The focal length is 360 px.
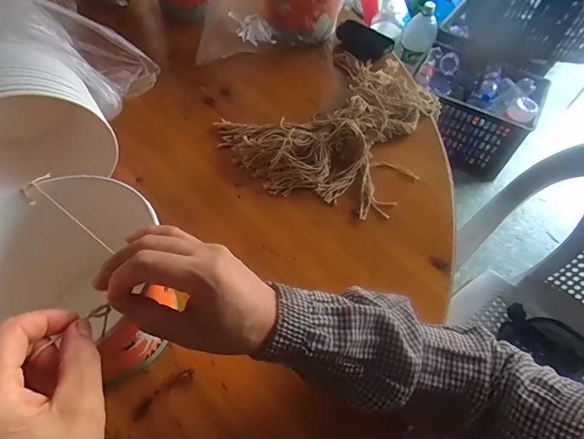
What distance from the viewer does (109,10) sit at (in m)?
0.727

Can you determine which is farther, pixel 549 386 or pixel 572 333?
pixel 572 333

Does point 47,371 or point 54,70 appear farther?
point 54,70

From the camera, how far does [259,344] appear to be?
0.817 ft

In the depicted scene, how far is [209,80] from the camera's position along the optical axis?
1.970 ft

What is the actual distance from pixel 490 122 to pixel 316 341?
4.388 feet

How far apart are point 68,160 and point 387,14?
1.577 m

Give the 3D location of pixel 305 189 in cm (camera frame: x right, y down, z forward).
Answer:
(1.8, -4.0, 48.4)

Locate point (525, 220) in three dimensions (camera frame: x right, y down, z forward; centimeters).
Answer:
(91.1, 0.4, 140.8)

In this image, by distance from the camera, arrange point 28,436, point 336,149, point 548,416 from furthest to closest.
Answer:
point 336,149
point 548,416
point 28,436

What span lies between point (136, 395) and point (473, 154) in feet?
4.953

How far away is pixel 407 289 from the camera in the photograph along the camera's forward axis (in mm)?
419

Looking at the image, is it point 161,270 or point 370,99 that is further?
point 370,99

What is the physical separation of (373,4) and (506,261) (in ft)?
4.258

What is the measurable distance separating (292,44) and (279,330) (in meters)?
0.556

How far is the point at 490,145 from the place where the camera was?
4.598 feet

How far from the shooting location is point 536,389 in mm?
278

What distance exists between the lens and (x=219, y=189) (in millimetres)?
483

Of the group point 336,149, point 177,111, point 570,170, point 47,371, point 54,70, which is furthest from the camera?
point 570,170

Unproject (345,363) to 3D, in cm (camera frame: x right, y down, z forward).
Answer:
(4.1, 11.0, 27.6)

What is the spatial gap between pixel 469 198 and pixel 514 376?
1.358 m

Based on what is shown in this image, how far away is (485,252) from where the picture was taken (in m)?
1.311

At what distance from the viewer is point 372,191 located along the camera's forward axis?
484 millimetres
